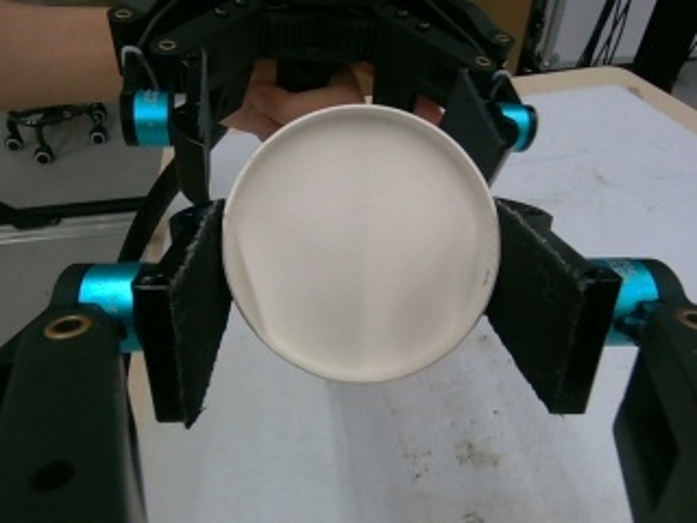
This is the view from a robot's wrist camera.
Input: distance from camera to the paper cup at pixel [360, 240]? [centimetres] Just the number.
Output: 9.9
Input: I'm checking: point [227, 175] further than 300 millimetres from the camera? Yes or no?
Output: Yes
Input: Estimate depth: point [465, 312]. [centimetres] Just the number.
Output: 9.9
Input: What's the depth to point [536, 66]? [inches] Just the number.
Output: 77.2
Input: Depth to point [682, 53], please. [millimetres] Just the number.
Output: 1221
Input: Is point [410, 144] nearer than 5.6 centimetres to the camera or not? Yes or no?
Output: No
